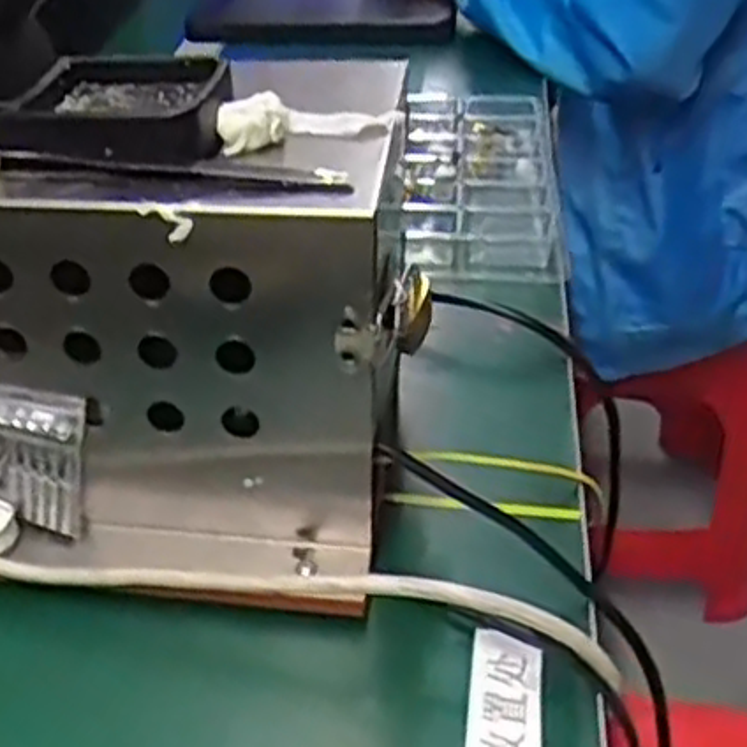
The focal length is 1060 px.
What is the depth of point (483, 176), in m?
0.709
